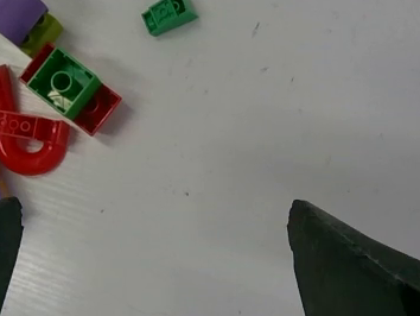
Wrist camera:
**Question:** Do we move right or left to line up with the red arch at pixel 31,143?
**Answer:** left

**Question:** you're the gripper. is the lone green brick at pixel 171,12 less than 10 inches from your fingertips? (yes/no)
**Answer:** yes

